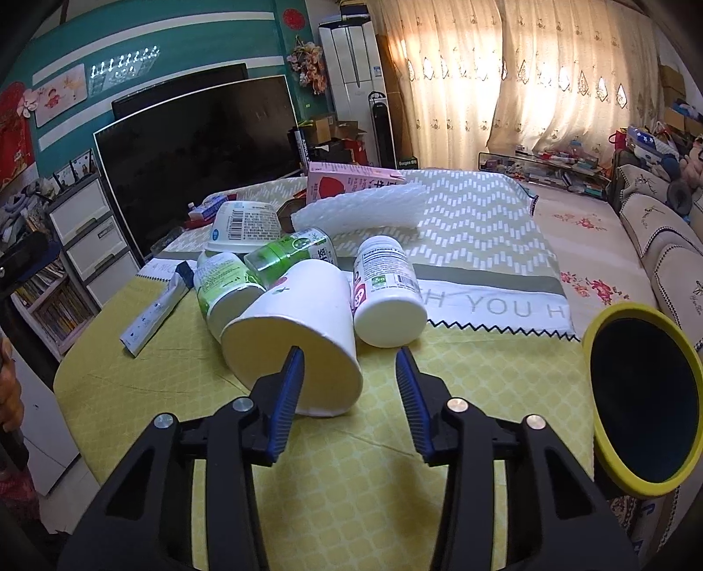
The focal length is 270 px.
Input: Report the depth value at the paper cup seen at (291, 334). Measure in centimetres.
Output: 11.9 centimetres
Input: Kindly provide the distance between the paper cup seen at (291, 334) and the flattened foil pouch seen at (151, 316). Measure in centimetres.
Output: 21.8 centimetres
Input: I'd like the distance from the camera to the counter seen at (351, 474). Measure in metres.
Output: 0.118 metres
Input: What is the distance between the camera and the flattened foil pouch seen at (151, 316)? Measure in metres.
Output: 0.233 metres
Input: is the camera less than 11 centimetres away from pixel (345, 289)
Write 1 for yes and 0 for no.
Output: 0
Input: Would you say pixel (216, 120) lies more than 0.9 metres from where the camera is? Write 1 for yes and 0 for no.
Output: 1
